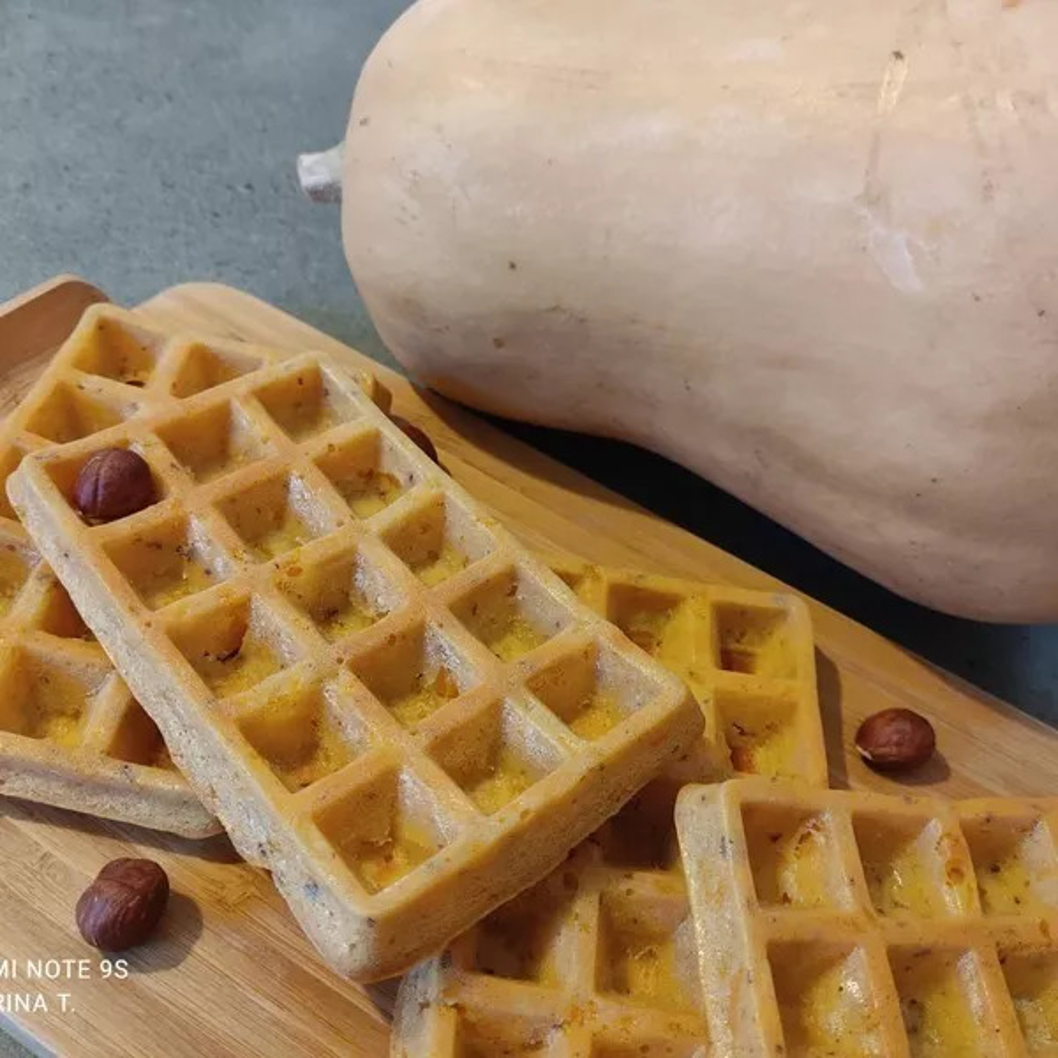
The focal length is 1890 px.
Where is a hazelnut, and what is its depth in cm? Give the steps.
Location: (122, 903)
Edge pixels: (89, 942), (157, 864)
Apparent span = √((157 - 89)² + (942 - 864)²) = 103 px
True span ≈ 1.9 cm
Distance = focal length · true span / apparent span = 1890 · 1.9 / 103 = 34.9 cm
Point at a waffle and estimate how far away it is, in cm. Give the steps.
Location: (353, 662)
Edge pixels: (110, 429), (565, 852)
Apparent span = √((565 - 110)² + (852 - 429)²) = 621 px
True span ≈ 11.8 cm
Distance = focal length · true span / apparent span = 1890 · 11.8 / 621 = 35.9 cm
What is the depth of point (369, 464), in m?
0.404
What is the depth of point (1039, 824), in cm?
36.0
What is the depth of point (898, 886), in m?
0.358
